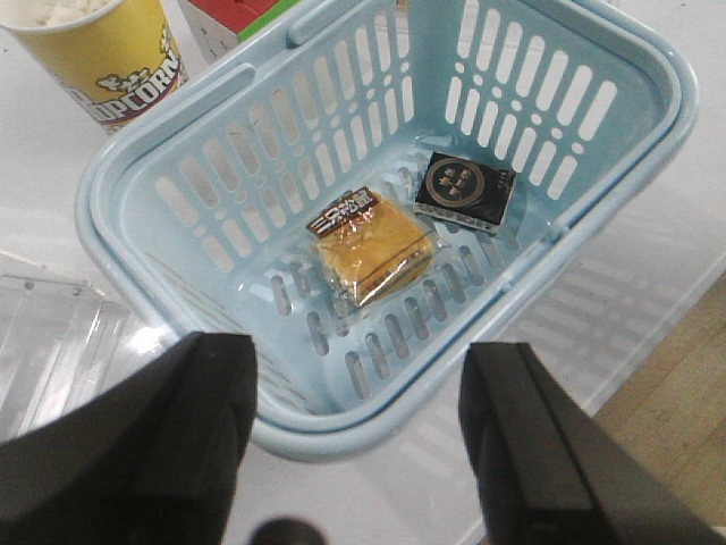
What's the depth of the spot at pixel [593, 285] in this frame, in mm? around 457 mm
How far does the spot at pixel [69, 460] lie from the point of view of this shot, in mm? around 70 mm
Measure the spot at pixel [79, 433] to the spot at pixel [166, 134], straight line. Use mm. around 280 mm
is the spot at pixel [79, 433] nearer to camera compared to the spot at pixel [42, 130]
(Y/N) Y
